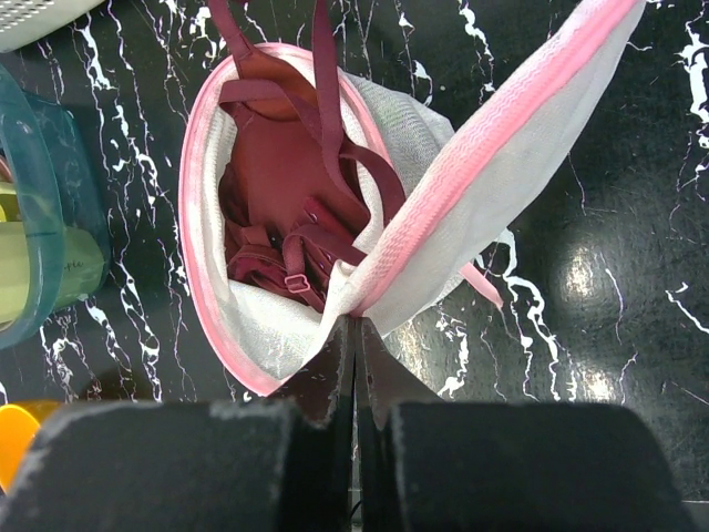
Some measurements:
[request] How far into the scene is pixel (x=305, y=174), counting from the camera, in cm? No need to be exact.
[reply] 26
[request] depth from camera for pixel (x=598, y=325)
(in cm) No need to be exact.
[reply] 25
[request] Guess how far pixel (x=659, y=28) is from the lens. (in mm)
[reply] 223
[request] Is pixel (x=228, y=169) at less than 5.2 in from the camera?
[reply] Nope
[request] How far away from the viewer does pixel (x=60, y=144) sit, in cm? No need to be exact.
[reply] 40
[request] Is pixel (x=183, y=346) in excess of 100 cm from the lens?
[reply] Nope
